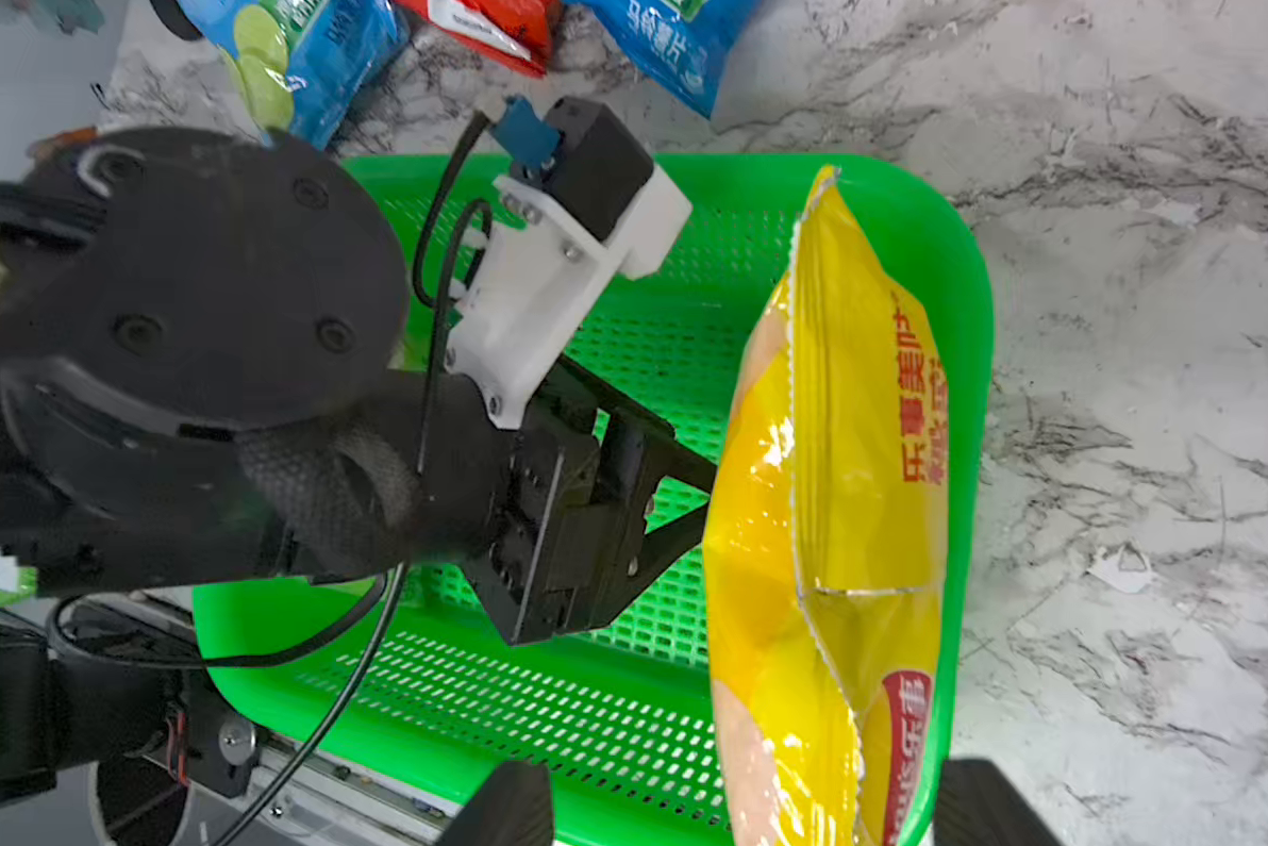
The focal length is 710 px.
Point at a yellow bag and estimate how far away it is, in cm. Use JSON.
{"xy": [829, 497], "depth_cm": 16.3}
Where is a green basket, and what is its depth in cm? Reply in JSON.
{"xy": [595, 706], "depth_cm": 35.4}
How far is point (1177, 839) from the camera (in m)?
0.298
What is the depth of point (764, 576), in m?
0.169
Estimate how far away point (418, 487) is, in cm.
17.9
